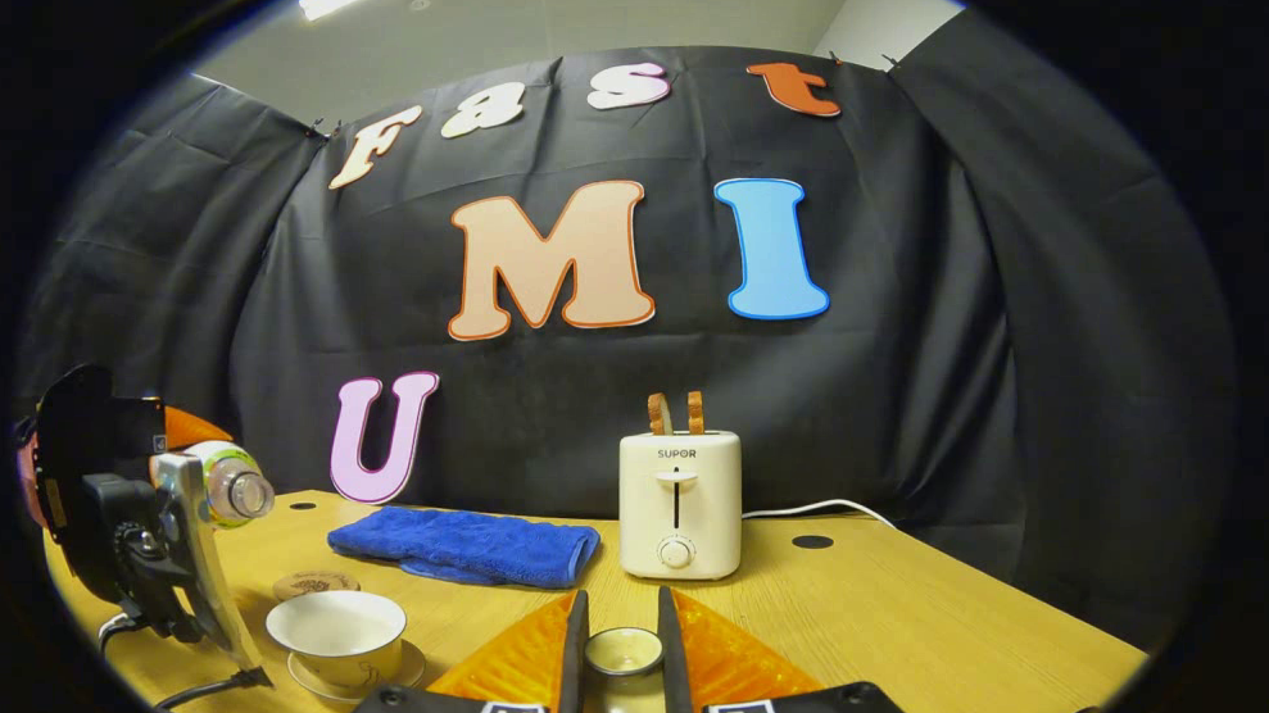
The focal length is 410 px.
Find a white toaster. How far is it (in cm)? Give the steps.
Position in the image: (675, 468)
Edges: (619, 505), (740, 505)
Span in pixels = 740 - 619 = 121 px
Actual span ≈ 12.7 cm
Depth = focal length × actual span / span in pixels = 410 × 12.7 / 121 = 43.0 cm
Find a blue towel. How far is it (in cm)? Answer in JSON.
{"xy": [448, 545], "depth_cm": 42.4}
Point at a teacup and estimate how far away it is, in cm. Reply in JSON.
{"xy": [339, 626], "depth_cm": 17.0}
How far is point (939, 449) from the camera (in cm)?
51.6
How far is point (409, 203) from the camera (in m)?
0.715
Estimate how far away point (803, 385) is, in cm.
59.4
